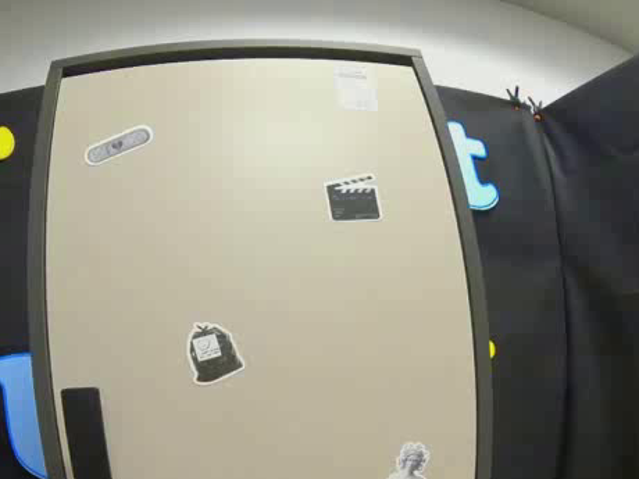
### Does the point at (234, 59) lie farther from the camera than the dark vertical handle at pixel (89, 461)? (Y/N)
Y

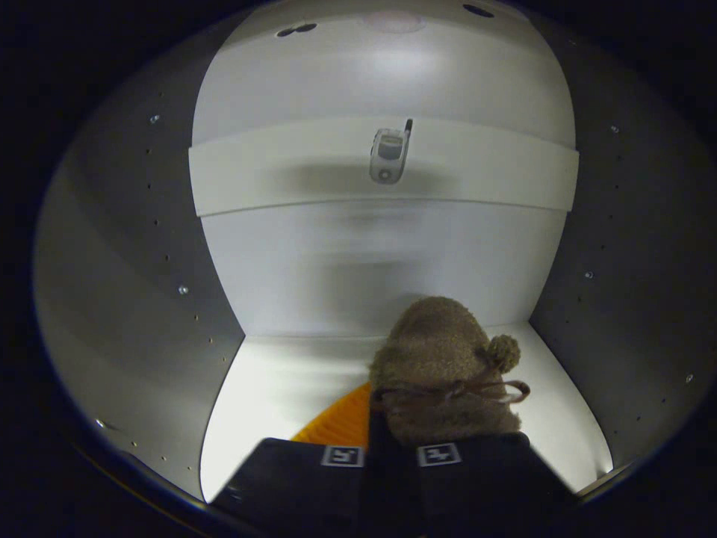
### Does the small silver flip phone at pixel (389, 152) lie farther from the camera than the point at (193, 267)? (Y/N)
N

